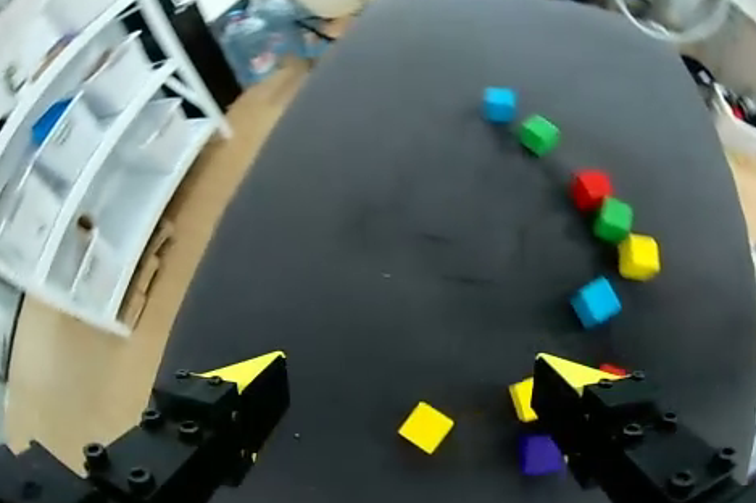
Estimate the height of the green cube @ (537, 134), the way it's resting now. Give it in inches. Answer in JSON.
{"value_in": 1}
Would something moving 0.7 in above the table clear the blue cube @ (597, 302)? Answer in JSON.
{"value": false}
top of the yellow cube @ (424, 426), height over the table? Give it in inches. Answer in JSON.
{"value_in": 1}
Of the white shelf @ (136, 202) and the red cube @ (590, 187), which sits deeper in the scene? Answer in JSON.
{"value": "white shelf"}
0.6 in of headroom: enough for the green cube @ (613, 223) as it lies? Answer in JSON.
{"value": false}
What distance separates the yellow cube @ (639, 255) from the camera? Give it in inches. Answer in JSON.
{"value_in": 10}
